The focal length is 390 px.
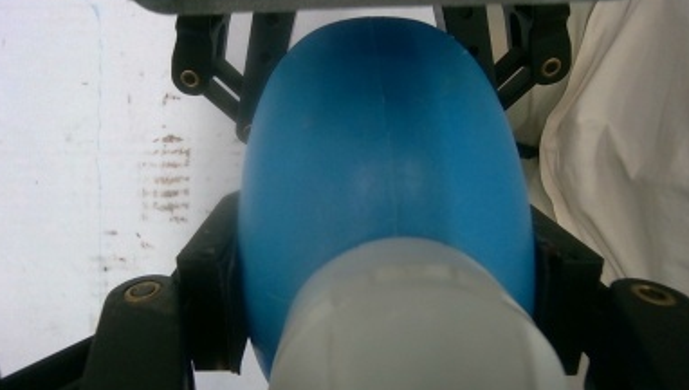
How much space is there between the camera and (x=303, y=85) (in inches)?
3.06

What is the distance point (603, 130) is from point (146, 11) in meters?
0.420

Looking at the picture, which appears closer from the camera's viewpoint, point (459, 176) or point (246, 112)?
point (459, 176)

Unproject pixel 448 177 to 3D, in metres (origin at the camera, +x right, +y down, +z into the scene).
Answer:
(0.019, -0.003, 0.071)

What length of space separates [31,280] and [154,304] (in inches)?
13.98

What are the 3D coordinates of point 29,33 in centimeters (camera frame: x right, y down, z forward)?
(-25.5, -13.1, 30.6)

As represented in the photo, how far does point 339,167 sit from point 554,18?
2.59 inches

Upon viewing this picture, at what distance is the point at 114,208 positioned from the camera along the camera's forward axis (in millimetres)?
320

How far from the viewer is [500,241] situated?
0.074 m

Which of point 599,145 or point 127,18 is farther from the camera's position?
point 599,145

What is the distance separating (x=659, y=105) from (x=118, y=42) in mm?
458

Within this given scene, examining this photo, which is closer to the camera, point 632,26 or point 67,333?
point 67,333

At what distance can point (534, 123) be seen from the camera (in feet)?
1.498

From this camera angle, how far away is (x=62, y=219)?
32.1 cm

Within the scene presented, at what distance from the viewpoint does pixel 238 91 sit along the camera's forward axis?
0.116m

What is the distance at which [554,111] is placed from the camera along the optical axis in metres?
0.426

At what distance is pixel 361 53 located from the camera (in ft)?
0.255

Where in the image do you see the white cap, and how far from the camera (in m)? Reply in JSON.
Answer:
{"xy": [417, 333], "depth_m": 0.052}
